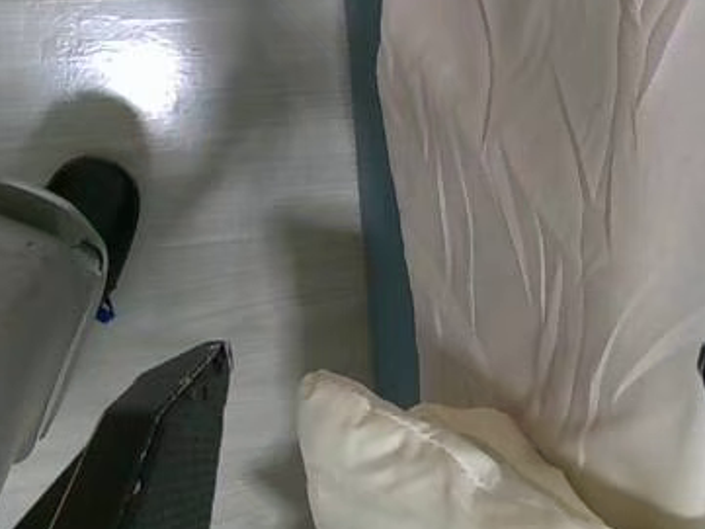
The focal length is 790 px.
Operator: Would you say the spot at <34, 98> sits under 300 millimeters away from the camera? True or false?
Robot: false
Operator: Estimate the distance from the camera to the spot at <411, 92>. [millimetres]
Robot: 416
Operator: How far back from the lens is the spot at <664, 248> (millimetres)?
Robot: 249
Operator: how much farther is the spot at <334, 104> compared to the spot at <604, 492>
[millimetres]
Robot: 344
